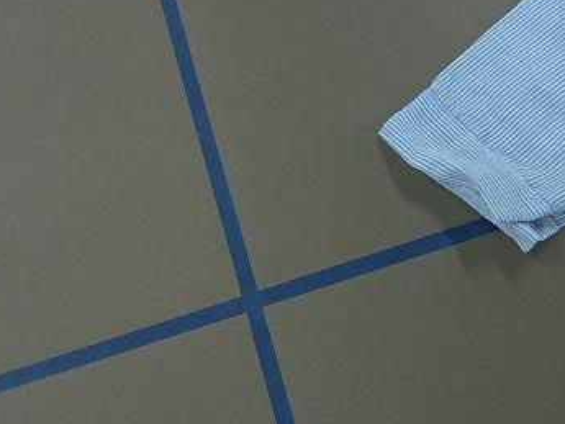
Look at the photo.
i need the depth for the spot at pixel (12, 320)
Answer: 47.5cm.
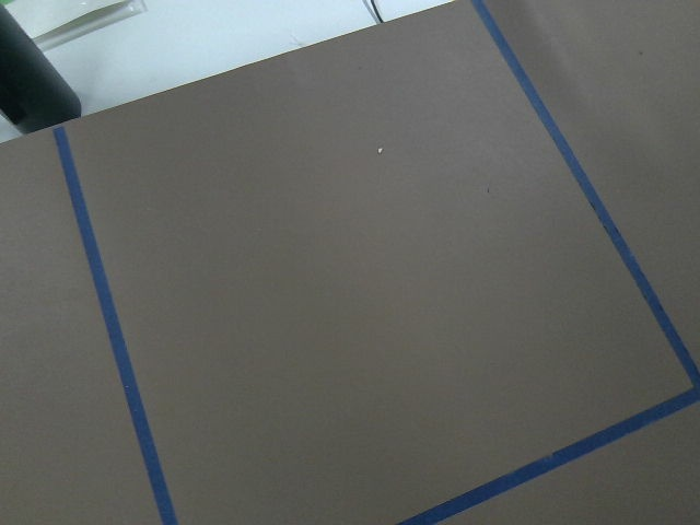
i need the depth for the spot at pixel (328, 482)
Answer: 35.9cm.
